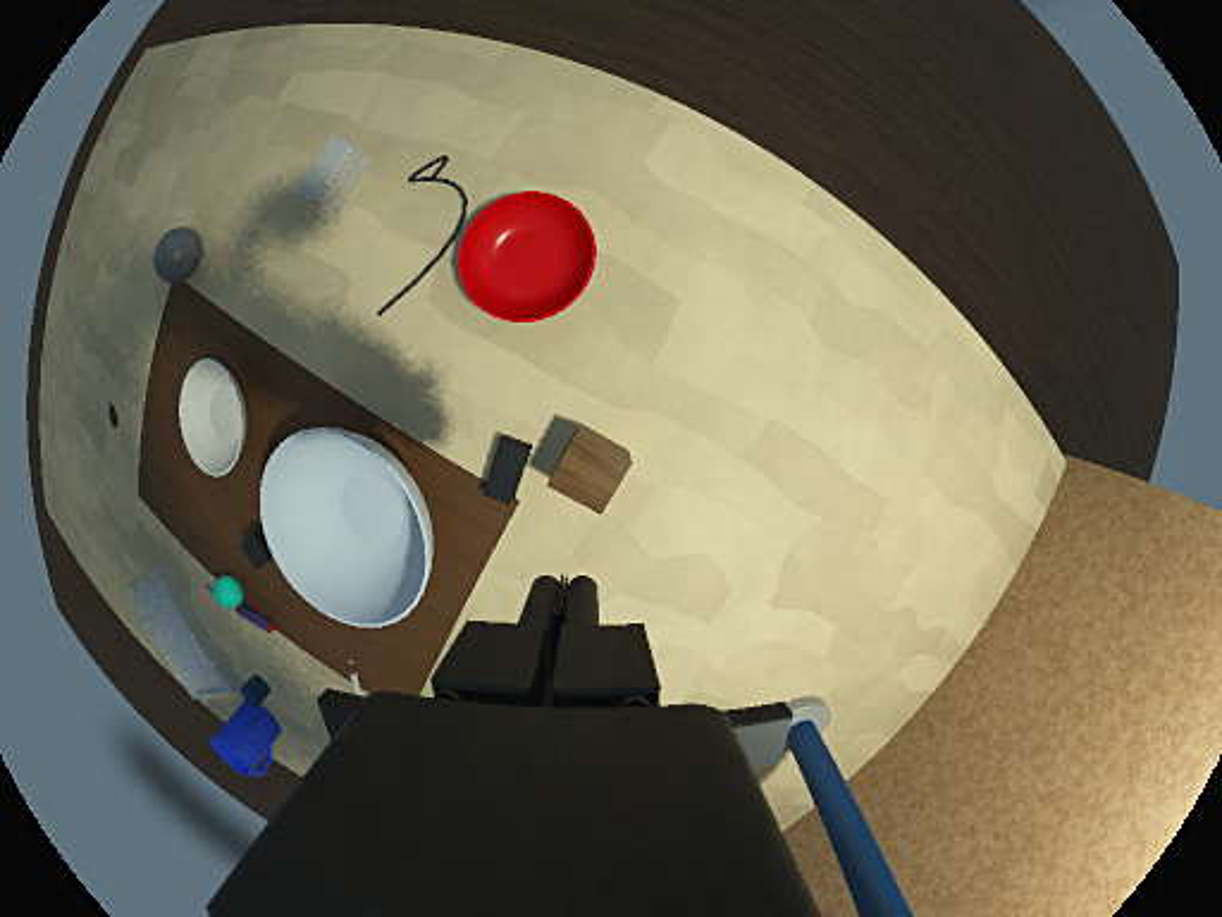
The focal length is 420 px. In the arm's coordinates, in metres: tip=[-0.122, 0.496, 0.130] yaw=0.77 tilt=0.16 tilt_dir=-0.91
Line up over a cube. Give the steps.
Cube: pixel (590, 469)
Going straight down, the gripper lands at: (583, 476)
Error right in the image: about 0.006 m
Error up in the image: about 0.006 m
Image right, in the arm's axes = (cos(yaw), sin(yaw)) = (cos(0.77), sin(0.77)) = (0.718, 0.696)
Image up, in the arm's axes = (-sin(yaw), cos(yaw)) = (-0.696, 0.718)
Move = error right * image right + error up * image up = 0.006 * (0.718, 0.696) + 0.006 * (-0.696, 0.718) = (0.000, 0.008) m
New position = tip + move = (-0.122, 0.496) + (0.000, 0.008) = (-0.122, 0.504) m
Distance to move = sqrt(0.000^2 + 0.008^2) = 0.008 m
Lined up already (within 0.02 m)? 0.008 < 0.02, so yes
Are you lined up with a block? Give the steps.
Block: pixel (507, 469)
Going straight down, the gripper lands at: (583, 476)
Error right in the image: about -0.064 m
Error up in the image: about -0.002 m
Image right, in the arm's axes = (cos(yaw), sin(yaw)) = (cos(0.77), sin(0.77)) = (0.718, 0.696)
Image up, in the arm's axes = (-sin(yaw), cos(yaw)) = (-0.696, 0.718)
Move = error right * image right + error up * image up = -0.064 * (0.718, 0.696) + (-0.002) * (-0.696, 0.718) = (-0.045, -0.046) m
New position = tip + move = (-0.122, 0.496) + (-0.045, -0.046) = (-0.167, 0.450) m
Distance to move = sqrt((-0.045)^2 + (-0.046)^2) = 0.064 m
Lined up (within 0.02 m)? 0.064 >= 0.02, so no
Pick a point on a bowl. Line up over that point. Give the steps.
Bowl: pixel (526, 256)
Going straight down, the gripper lands at: (583, 476)
Error right in the image: about -0.049 m
Error up in the image: about 0.171 m
Image right, in the arm's axes = (cos(yaw), sin(yaw)) = (cos(0.77), sin(0.77)) = (0.718, 0.696)
Image up, in the arm's axes = (-sin(yaw), cos(yaw)) = (-0.696, 0.718)
Move = error right * image right + error up * image up = -0.049 * (0.718, 0.696) + 0.171 * (-0.696, 0.718) = (-0.154, 0.089) m
New position = tip + move = (-0.122, 0.496) + (-0.154, 0.089) = (-0.276, 0.585) m
Distance to move = sqrt((-0.154)^2 + 0.089^2) = 0.178 m
Lined up already (within 0.02 m)? 0.178 >= 0.02, so no
